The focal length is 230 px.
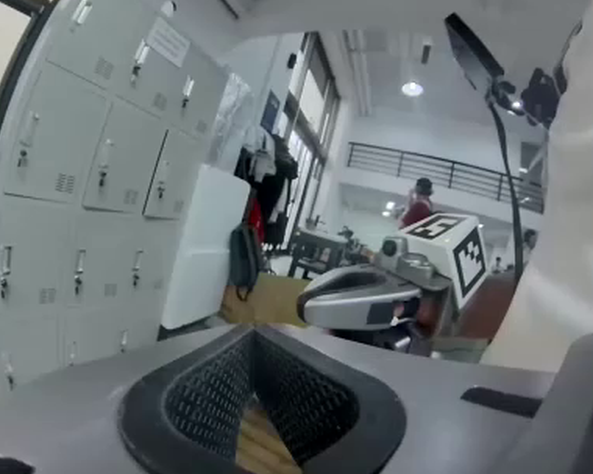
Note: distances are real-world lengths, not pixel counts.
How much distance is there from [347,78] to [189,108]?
5.467 meters

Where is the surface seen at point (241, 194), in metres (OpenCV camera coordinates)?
(-0.378, -0.296, 1.574)

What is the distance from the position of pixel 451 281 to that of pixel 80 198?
1044 mm

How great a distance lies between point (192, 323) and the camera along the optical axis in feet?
5.008

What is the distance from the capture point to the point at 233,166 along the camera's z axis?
1.643m

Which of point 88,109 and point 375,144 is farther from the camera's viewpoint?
point 375,144

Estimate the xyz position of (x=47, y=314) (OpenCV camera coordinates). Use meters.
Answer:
(-0.954, 0.349, 0.609)

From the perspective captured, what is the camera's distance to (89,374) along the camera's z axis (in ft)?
0.172

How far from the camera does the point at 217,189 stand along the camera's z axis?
4.403ft

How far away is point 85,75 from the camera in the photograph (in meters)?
0.494

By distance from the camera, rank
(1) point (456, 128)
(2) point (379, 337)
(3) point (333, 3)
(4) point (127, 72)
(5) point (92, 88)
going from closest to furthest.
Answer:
1. (2) point (379, 337)
2. (5) point (92, 88)
3. (4) point (127, 72)
4. (3) point (333, 3)
5. (1) point (456, 128)

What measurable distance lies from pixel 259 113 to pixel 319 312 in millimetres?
2553

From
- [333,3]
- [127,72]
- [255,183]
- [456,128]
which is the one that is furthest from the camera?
[456,128]

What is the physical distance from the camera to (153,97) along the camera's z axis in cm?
78.6

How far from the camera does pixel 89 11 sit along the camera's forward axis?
0.392 meters

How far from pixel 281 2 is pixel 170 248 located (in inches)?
82.73

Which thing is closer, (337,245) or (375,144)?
(337,245)

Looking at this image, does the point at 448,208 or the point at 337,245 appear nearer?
the point at 337,245

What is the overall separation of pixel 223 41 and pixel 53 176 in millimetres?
1749

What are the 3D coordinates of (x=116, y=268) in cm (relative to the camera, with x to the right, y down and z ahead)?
(-80.7, 16.8, 88.2)

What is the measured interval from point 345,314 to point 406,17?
1.914 meters

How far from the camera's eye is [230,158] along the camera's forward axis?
1584 millimetres

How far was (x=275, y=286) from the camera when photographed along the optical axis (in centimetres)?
144.9
